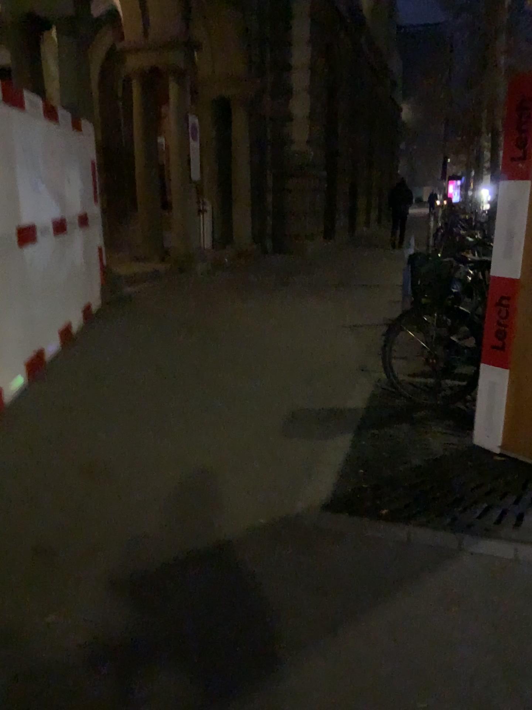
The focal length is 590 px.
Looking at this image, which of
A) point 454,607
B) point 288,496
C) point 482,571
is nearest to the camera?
point 454,607

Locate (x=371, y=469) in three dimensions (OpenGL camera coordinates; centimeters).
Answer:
(58, -66, -320)

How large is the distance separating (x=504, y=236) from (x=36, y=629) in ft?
9.05

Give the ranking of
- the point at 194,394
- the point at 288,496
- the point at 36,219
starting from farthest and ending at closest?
the point at 36,219 → the point at 194,394 → the point at 288,496

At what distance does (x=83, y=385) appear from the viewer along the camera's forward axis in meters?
4.34

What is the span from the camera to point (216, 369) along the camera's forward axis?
4770mm

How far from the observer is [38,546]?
95.9 inches

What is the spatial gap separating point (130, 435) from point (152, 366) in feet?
4.44

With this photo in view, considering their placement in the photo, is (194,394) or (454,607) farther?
(194,394)

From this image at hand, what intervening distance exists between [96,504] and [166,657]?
105cm

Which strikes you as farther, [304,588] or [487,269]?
[487,269]

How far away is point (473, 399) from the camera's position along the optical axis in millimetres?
3498

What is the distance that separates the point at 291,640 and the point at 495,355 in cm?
198

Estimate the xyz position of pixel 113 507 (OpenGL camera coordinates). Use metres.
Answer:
(-0.71, -0.75, -2.74)

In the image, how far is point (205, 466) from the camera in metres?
3.15

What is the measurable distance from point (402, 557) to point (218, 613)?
0.79 meters

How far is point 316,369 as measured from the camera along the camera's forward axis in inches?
190

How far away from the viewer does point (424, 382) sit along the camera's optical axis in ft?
13.0

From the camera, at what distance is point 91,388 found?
169 inches

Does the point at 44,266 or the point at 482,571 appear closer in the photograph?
the point at 482,571

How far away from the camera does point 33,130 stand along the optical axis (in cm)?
458

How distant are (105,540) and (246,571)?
0.64 m

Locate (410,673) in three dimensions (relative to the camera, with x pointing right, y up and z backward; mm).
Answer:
(441, -992, -1780)
